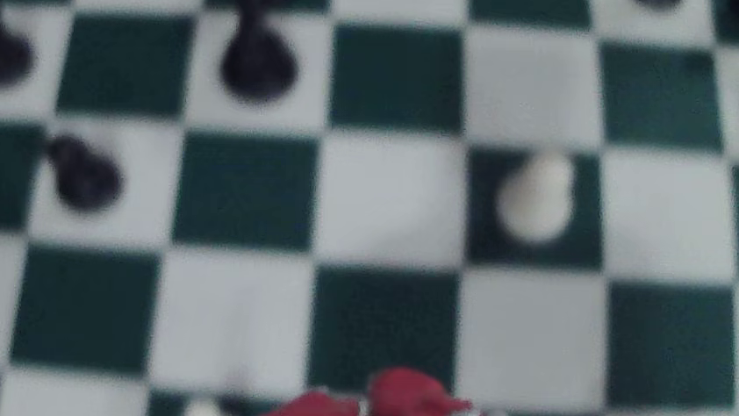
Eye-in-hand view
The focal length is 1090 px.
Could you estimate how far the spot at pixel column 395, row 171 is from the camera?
0.262 m from the camera.
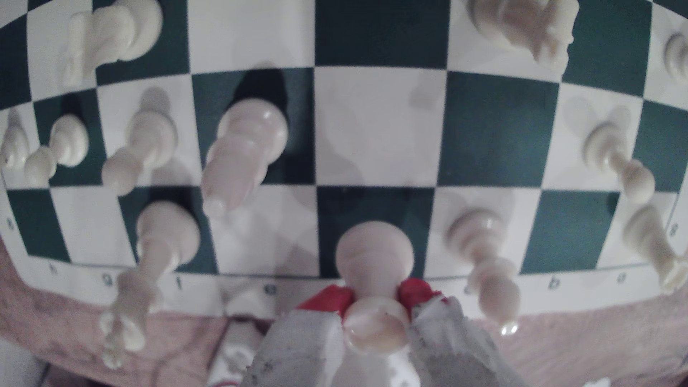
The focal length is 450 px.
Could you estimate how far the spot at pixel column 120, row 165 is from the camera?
0.099 m from the camera.
